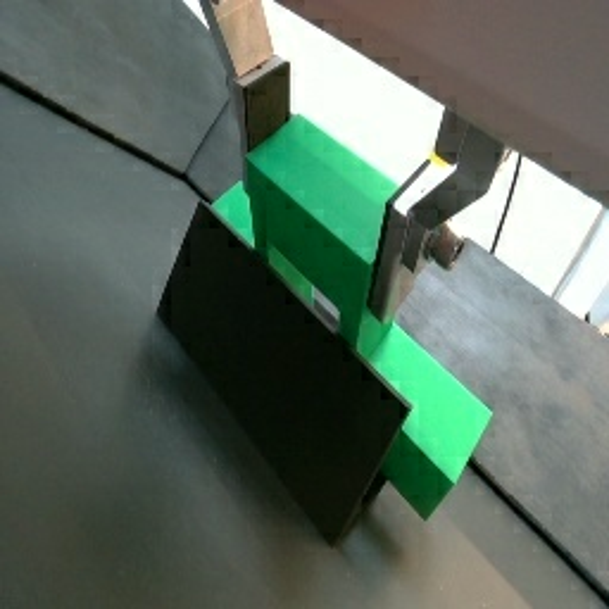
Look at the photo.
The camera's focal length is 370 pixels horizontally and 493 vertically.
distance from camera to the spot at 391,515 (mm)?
180 mm
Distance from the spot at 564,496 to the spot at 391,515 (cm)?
22.3 cm
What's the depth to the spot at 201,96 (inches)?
21.4 in
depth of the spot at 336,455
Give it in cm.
13.8 cm
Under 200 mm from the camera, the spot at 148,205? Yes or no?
No
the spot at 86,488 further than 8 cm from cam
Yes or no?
Yes
